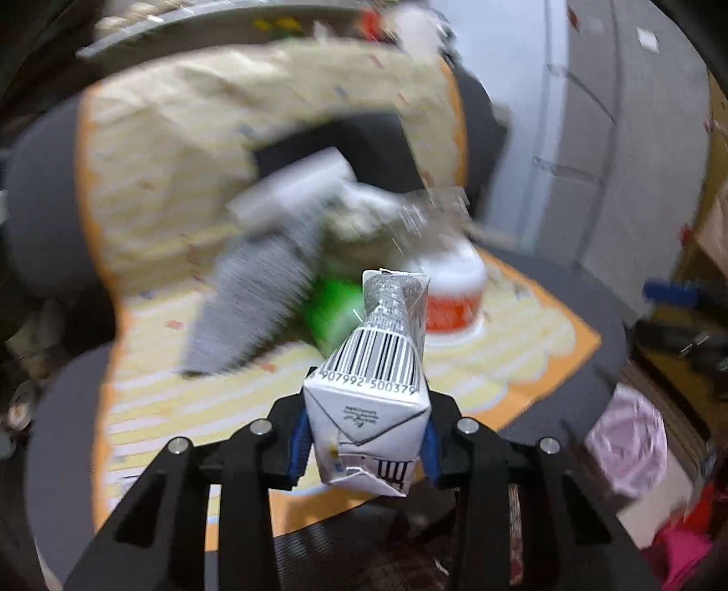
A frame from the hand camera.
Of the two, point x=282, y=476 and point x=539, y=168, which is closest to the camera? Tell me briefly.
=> The closer one is point x=282, y=476.
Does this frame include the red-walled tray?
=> Nope.
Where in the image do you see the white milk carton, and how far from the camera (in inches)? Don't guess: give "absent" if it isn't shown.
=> x=368, y=409, 3.2 in
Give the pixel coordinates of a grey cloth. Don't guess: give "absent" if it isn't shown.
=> x=245, y=309
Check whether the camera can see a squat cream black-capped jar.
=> Nope.
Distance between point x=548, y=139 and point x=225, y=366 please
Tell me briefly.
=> Around 30.3 in, point to point.
